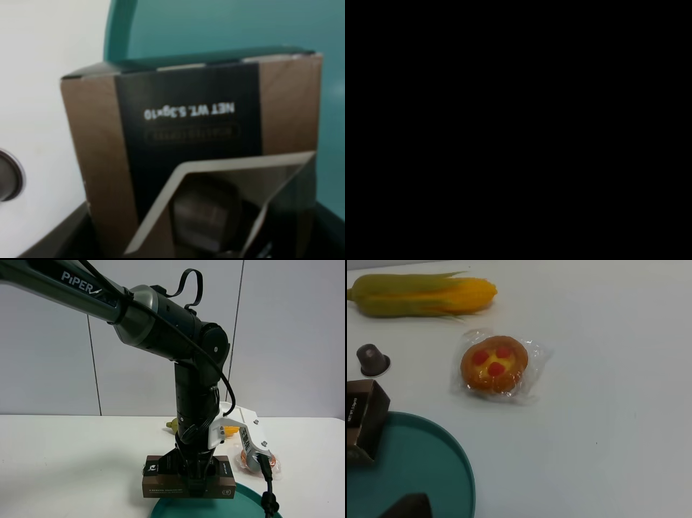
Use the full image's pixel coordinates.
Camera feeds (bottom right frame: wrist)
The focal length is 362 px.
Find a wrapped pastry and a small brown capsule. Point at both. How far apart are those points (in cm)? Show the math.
Wrapped pastry: pixel (495, 367), depth ≈ 44.1 cm
Small brown capsule: pixel (373, 360), depth ≈ 48.6 cm
Offset in the image plane ≈ 16.8 cm
Depth offset = 48.6 - 44.1 = 4.5 cm
Distance = sqrt(offset in the image plane^2 + depth offset^2) = sqrt(16.8^2 + 4.5^2) = 17.4 cm
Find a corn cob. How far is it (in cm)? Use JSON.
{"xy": [422, 296], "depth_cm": 55.0}
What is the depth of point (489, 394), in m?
0.445
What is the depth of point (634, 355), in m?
0.493
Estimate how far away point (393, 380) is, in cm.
49.2
